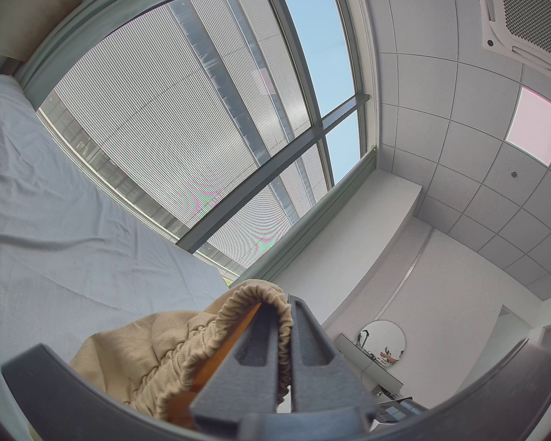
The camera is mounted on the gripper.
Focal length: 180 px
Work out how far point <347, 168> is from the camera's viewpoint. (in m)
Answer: 2.311 m
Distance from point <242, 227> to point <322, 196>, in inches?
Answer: 45.4 in
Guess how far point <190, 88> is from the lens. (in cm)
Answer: 83.5 cm
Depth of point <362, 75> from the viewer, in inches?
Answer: 60.7 in
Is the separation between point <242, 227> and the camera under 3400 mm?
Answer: yes
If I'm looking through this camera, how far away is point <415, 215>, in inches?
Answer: 97.8 in
